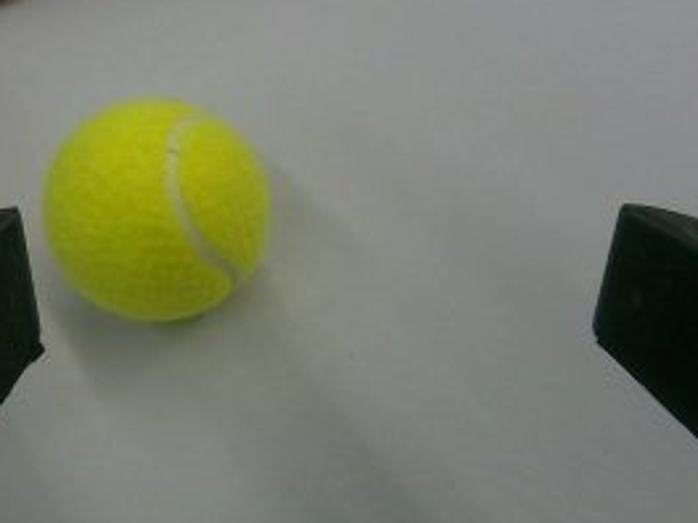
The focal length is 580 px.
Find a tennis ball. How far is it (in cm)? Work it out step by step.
Pixel: (157, 209)
Edges: (43, 209), (268, 209)
Size in the image = 268 - 43 = 225 px
Actual size ≈ 6.2 cm
Distance = focal length · actual size / size in the image = 580 · 6.2 / 225 = 16.0 cm
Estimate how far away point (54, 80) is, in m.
0.27
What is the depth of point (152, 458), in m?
0.17
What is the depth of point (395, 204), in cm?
21.9
